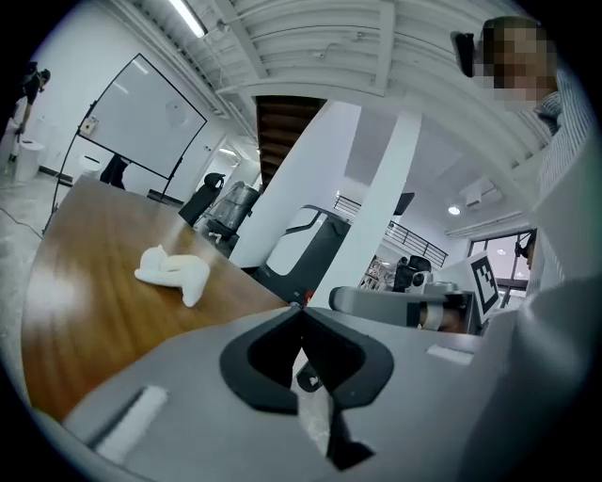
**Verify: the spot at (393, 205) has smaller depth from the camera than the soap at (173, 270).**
No

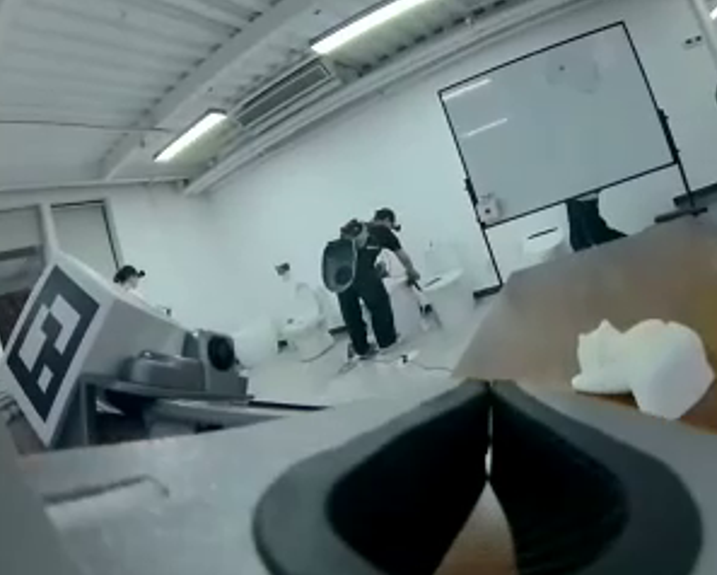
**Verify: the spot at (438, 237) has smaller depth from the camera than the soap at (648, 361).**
No

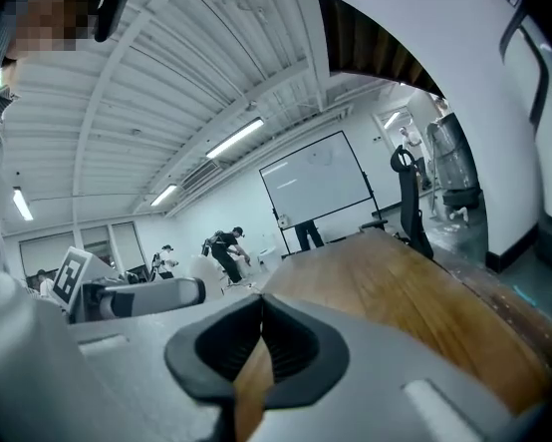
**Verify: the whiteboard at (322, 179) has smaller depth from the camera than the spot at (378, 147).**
Yes

